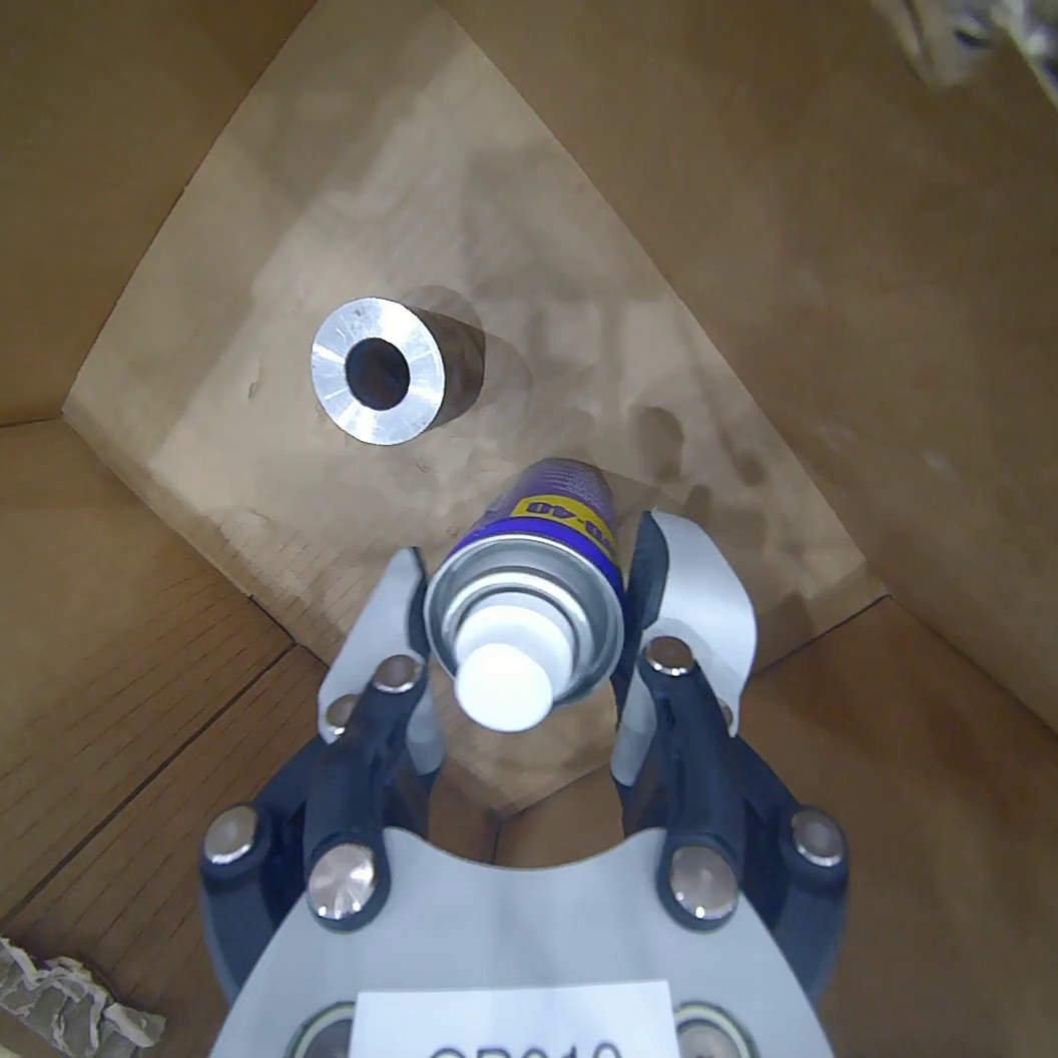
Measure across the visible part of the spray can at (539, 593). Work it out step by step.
Physical size ≈ 4.1 cm
Edge pixels: (425, 606), (621, 585)
Size in the image = √((621 − 425)² + (606 − 585)²) = 197 px
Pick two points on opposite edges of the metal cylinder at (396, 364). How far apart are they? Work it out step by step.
Physical size ≈ 3.9 cm
Edge pixels: (374, 443), (413, 307)
Size in the image = √((413 − 374)² + (443 − 307)²) = 141 px
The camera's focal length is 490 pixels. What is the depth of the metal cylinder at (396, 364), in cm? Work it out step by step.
Depth = focal length × physical size / size in the image = 490 × 3.9 / 141 = 13.6 cm
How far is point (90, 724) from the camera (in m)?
0.154
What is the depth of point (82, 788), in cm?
14.0
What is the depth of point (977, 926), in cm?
9.9
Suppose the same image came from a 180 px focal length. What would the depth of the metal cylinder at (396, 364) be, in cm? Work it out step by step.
Depth = focal length × physical size / size in the image = 180 × 3.9 / 141 = 5.0 cm
